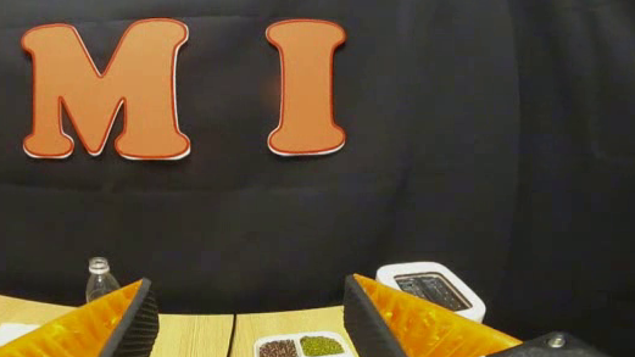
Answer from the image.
1. Where along the depth axis is the spot at x=534, y=82, counting from the camera? In cm, please. Return JSON.
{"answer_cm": 80.5}
2. Pick the farther one: the spot at x=234, y=172 or the spot at x=198, y=351. Return JSON.
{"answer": "spot at x=234, y=172"}
3. Let me know how far beyond the spot at x=34, y=236 the spot at x=474, y=14 sits along the viewing direction. In cm, please. Return JSON.
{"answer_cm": 13.9}
4. The spot at x=37, y=204 further away than the spot at x=446, y=139? Return JSON.
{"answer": false}
5. What's the distance between the spot at x=234, y=172 and the spot at x=474, y=14? In cm, please. Return JSON.
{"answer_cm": 66.9}
